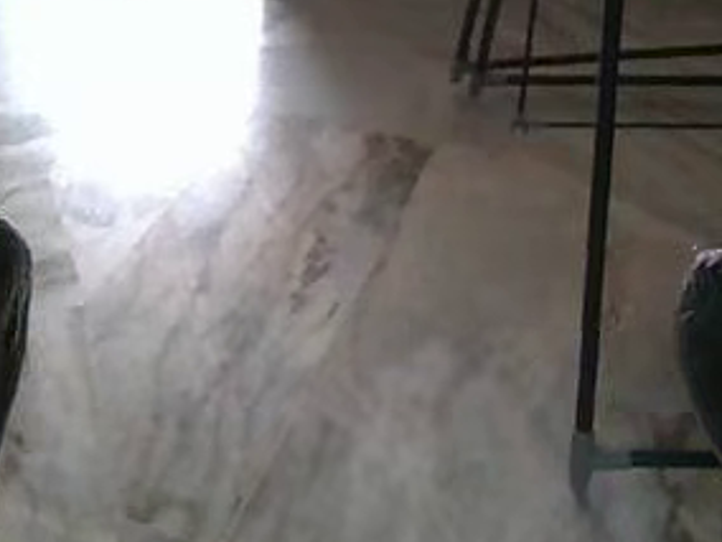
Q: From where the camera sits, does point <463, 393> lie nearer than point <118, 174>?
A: yes
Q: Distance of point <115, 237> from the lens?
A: It's about 1.329m away.
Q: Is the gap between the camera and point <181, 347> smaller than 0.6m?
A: no
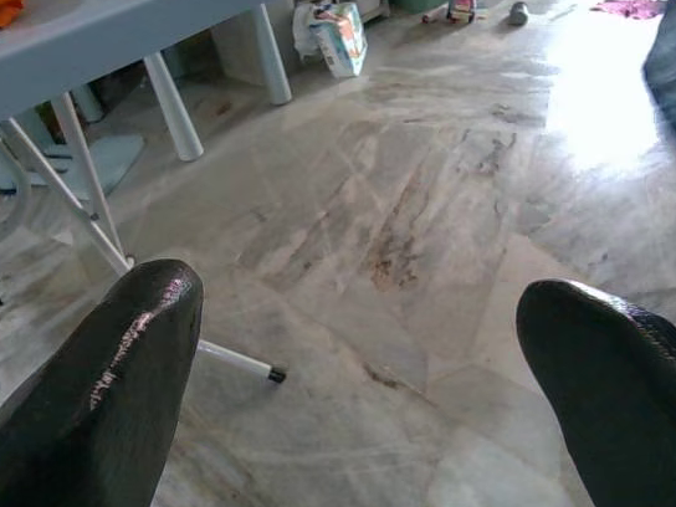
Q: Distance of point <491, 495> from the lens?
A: It's about 0.785m away.
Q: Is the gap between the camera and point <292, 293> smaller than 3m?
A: yes
